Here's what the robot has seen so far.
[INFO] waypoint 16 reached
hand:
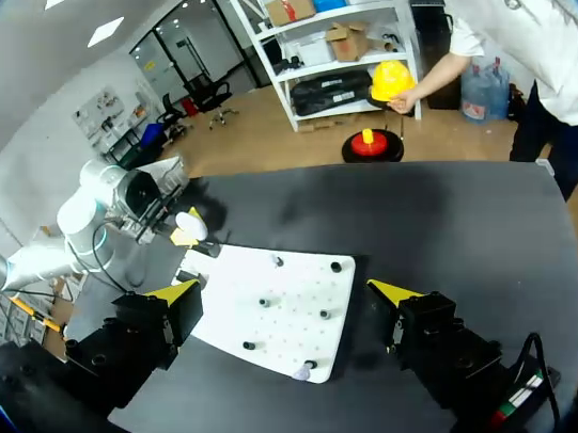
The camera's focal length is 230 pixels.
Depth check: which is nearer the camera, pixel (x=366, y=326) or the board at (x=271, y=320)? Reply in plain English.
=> Pixel (x=366, y=326).
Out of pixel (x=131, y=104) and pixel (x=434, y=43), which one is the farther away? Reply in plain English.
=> Pixel (x=131, y=104) is the more distant one.
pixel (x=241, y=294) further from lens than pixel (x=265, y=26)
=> No
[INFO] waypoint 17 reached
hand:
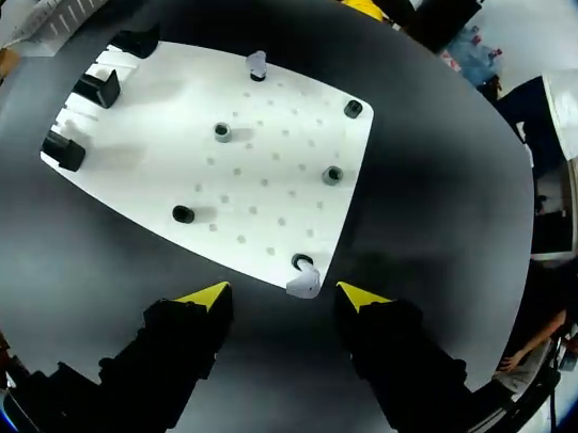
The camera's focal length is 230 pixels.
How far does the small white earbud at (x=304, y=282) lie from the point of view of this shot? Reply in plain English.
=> Close to 11.3 cm.
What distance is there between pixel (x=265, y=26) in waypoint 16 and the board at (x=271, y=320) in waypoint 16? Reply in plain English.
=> About 197.6 cm, straight-line.
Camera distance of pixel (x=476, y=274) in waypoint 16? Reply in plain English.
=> It's roughly 19.3 cm from the lens.
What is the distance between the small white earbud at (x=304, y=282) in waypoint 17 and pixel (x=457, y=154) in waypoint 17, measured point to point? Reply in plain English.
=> 21.5 cm or so.
